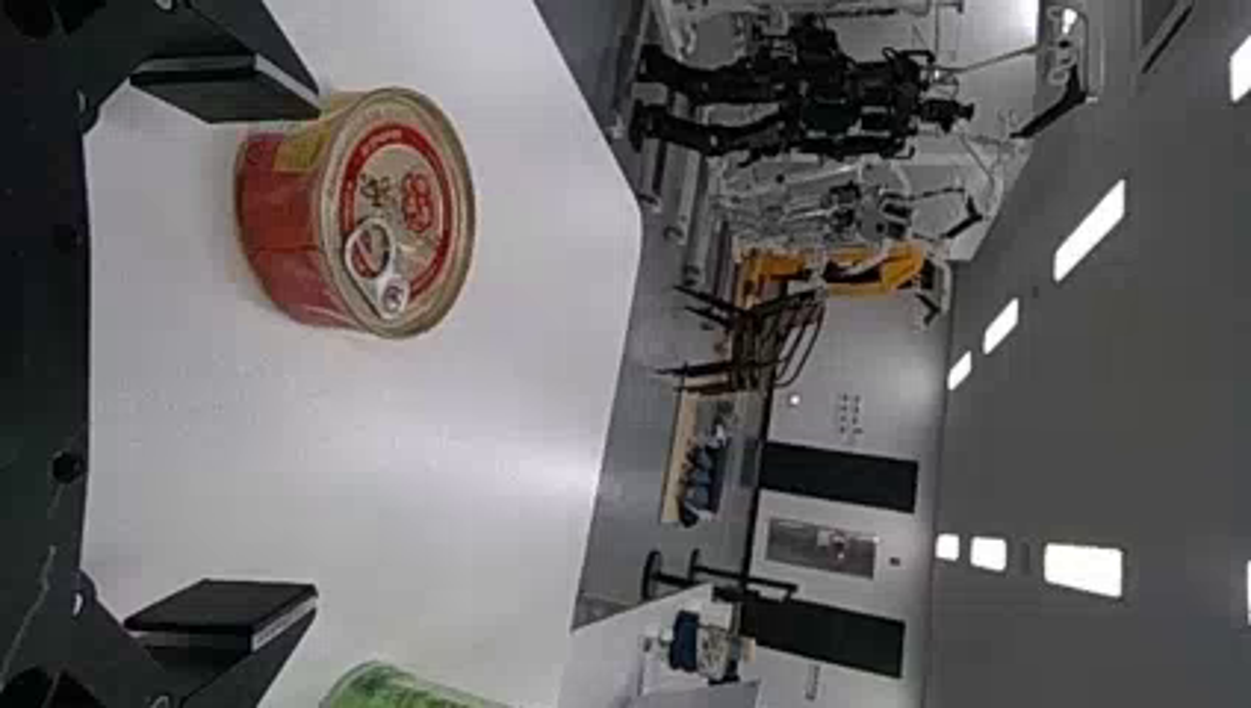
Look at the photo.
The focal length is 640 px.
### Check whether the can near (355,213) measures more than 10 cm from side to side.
No.

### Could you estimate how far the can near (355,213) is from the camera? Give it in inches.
Close to 7.3 in.

